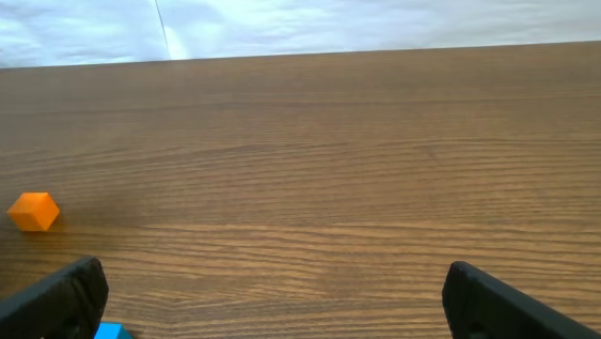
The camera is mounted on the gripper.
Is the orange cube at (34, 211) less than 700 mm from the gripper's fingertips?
yes
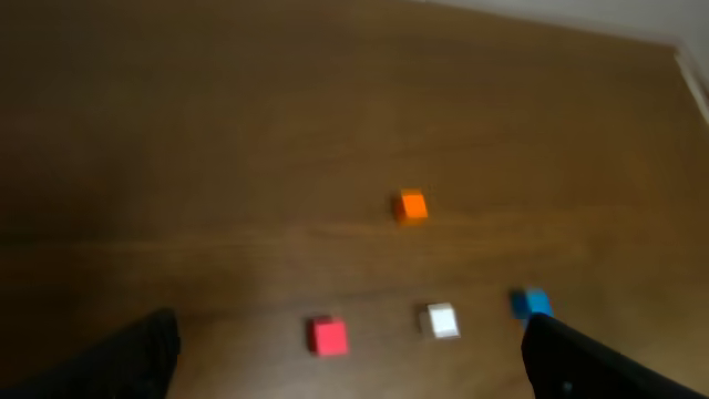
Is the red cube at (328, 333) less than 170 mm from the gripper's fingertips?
no
